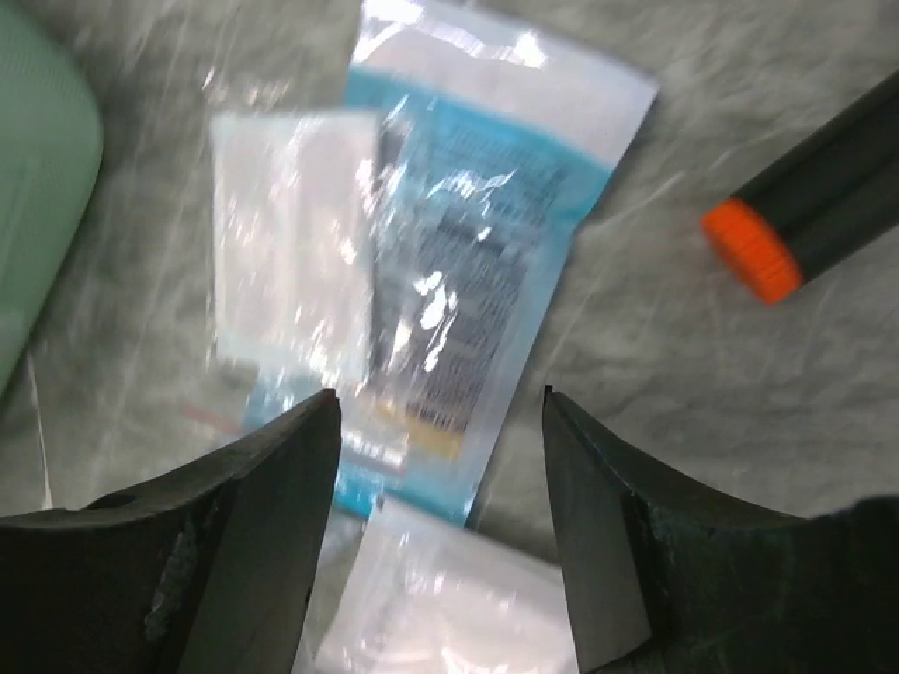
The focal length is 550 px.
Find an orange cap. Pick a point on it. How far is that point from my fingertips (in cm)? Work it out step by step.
Where the fingertips would meet: pixel (440, 402), depth: about 14.9 cm
Orange cap: pixel (745, 239), depth: about 14.7 cm
Forward = object depth - fingertip depth = 14.7 - 14.9 = -0.2 cm
Right of the fingertips: about 8.2 cm
Down from the fingertips: about -4.4 cm
Total distance = sqrt(forward^2 + right^2 + down^2) = sqrt((-0.2)^2 + 8.2^2 + (-4.4)^2) = 9.3 cm
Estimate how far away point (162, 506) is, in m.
0.072
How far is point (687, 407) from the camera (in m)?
0.187
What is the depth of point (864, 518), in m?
0.034
